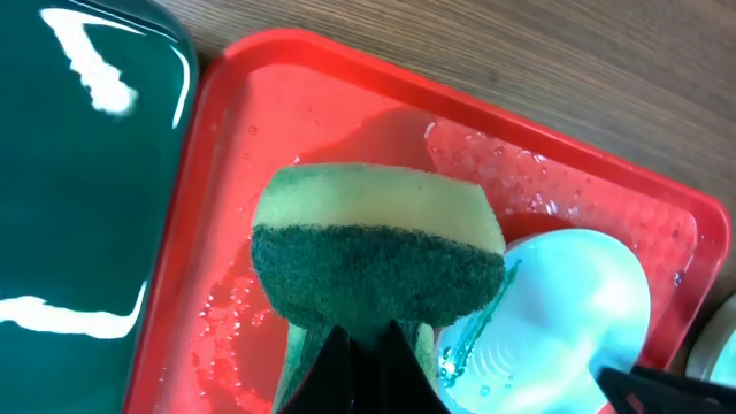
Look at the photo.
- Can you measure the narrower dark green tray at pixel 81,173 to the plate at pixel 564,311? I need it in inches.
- 12.7 in
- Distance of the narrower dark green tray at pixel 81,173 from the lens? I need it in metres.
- 0.186 m
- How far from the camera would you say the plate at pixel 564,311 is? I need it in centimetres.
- 28.1 cm
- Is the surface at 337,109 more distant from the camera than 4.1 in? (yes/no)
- yes
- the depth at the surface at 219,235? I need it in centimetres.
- 21.2 cm
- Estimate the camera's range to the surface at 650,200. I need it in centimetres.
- 28.6 cm
